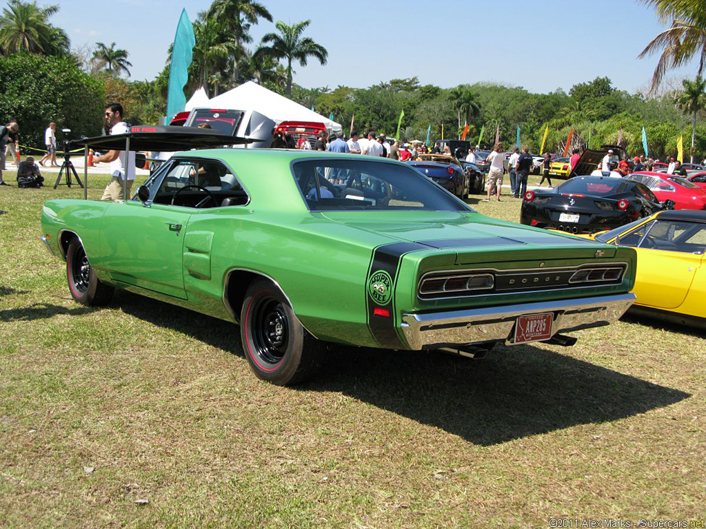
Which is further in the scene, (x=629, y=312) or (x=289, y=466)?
(x=629, y=312)

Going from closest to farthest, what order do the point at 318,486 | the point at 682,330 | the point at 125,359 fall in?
the point at 318,486
the point at 125,359
the point at 682,330

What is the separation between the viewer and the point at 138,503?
309 centimetres

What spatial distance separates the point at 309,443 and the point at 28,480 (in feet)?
4.42

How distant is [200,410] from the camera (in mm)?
4152

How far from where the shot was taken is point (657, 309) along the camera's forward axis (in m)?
6.60

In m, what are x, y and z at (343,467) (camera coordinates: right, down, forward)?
(-0.05, 1.00, 3.53)

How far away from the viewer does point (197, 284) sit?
4906 millimetres

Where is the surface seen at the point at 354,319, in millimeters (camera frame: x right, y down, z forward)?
(5, 290, 3803)

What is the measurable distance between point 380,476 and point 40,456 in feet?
5.42

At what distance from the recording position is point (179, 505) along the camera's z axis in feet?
10.2

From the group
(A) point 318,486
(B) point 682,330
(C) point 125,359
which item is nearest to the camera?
(A) point 318,486

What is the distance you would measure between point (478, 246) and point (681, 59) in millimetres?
18229

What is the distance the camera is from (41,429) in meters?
3.79

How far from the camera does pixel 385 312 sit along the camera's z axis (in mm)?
3631

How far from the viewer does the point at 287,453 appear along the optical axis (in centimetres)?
366

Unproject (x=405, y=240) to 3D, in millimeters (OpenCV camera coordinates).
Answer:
(280, -132, 3879)

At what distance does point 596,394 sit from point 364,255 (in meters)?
2.10

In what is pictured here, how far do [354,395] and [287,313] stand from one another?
0.69 meters

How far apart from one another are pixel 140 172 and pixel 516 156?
39.6 feet

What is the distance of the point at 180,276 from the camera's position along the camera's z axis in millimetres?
5051

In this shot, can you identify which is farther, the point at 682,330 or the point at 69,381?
the point at 682,330
